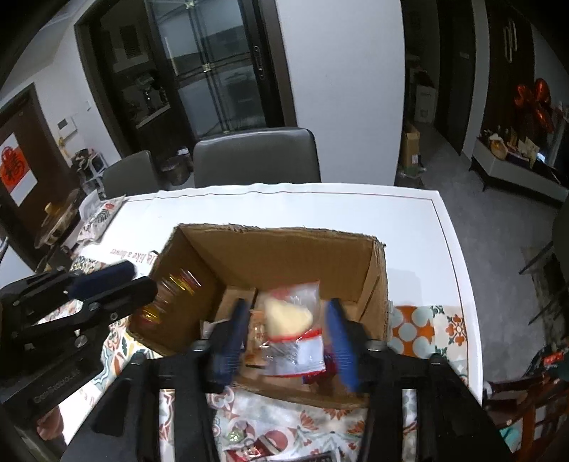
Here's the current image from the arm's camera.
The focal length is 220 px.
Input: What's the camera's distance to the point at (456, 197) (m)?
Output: 1.381
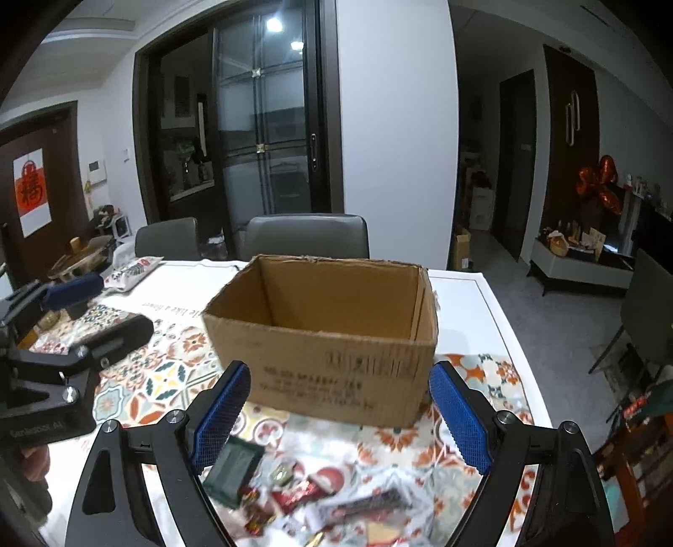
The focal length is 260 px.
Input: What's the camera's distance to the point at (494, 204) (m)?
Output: 2.832
